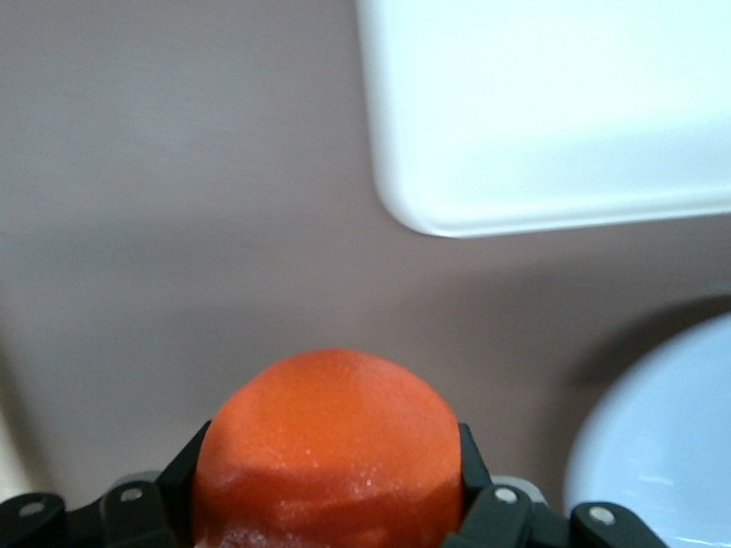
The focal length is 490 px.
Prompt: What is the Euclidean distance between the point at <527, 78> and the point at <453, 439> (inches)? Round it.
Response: around 8 inches

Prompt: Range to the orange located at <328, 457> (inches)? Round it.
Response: around 4 inches

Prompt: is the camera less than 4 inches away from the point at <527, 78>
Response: nope

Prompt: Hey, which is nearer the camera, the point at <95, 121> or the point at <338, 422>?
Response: the point at <338, 422>

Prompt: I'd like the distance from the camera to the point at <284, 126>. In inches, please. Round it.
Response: around 11 inches

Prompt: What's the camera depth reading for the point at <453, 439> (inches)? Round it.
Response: around 5 inches

